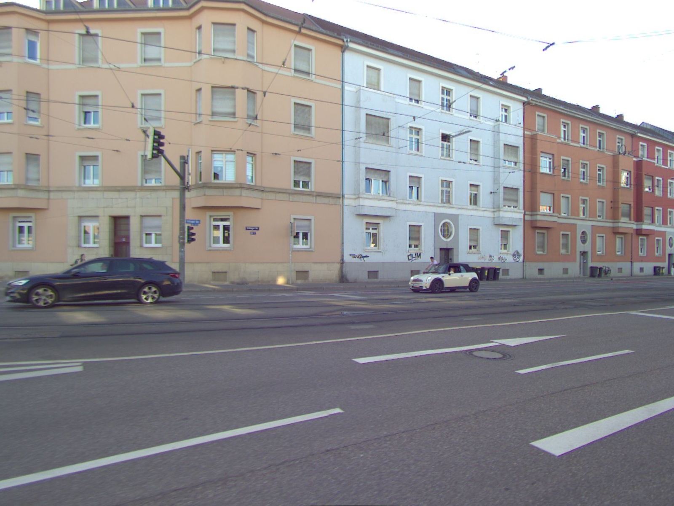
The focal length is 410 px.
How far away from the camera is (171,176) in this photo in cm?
2400

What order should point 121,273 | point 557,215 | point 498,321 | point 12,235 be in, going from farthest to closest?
point 557,215 → point 12,235 → point 121,273 → point 498,321

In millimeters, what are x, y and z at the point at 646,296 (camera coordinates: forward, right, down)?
(15548, 11961, 1625)

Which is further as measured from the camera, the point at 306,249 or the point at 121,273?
the point at 306,249

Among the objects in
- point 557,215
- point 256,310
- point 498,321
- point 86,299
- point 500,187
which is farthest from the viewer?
point 557,215

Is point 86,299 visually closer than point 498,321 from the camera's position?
No

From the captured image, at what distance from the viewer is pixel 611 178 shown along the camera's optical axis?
42099mm

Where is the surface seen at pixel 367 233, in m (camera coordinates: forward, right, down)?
(28.04, 2.05, -1.27)

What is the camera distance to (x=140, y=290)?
13.2 metres

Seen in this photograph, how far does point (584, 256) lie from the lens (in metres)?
40.1

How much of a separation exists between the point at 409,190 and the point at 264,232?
11.5 m

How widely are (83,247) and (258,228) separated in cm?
1015

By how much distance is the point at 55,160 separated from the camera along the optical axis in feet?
80.8

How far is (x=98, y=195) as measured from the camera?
80.1 feet

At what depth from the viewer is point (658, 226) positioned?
47350 mm

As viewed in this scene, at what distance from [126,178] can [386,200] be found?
1569cm

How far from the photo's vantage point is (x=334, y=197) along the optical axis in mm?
26479

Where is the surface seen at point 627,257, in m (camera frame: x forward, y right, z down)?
(43.88, 31.55, 0.52)

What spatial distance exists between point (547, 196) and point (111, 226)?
113 ft

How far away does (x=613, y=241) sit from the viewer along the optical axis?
4267cm

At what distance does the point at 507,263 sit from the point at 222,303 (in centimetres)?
2824

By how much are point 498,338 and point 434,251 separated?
2360cm

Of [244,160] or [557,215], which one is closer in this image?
[244,160]
